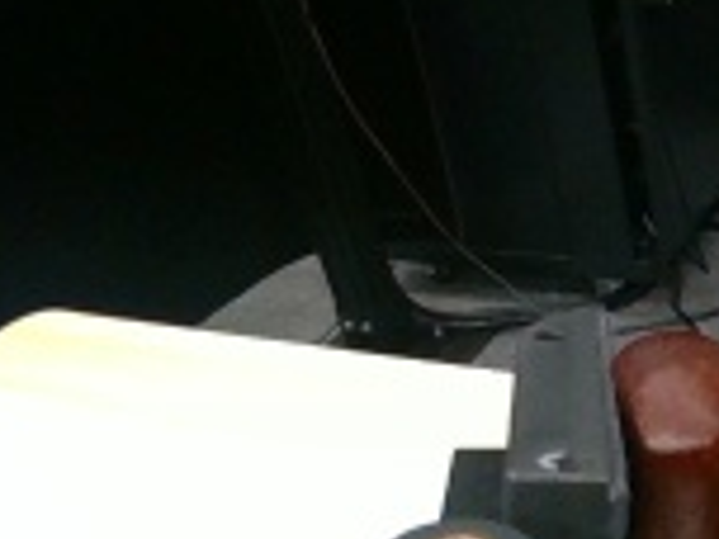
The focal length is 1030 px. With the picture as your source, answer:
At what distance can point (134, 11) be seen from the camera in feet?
4.822

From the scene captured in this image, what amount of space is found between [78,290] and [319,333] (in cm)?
41.2

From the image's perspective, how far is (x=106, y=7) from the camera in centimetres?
143.5

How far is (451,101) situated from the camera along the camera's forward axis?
157.5 cm

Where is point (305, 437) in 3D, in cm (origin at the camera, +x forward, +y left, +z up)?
(47.8, 2.3, -7.7)

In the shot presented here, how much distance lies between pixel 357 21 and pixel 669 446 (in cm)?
151.8

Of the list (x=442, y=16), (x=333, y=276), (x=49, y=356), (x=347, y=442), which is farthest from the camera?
(x=333, y=276)

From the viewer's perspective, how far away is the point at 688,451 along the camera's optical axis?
79mm

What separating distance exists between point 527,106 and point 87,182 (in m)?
0.618

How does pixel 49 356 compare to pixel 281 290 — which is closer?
pixel 49 356

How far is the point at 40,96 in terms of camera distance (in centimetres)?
137.6

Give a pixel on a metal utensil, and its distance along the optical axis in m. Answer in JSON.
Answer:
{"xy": [683, 531], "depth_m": 0.082}

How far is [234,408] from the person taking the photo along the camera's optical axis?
51.9 centimetres

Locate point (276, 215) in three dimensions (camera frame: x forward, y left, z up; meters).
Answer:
(1.718, 0.124, 0.086)

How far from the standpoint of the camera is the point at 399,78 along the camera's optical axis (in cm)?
157.4

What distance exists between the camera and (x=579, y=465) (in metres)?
0.074

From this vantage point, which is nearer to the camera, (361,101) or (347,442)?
(347,442)

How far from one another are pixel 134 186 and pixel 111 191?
0.040 meters
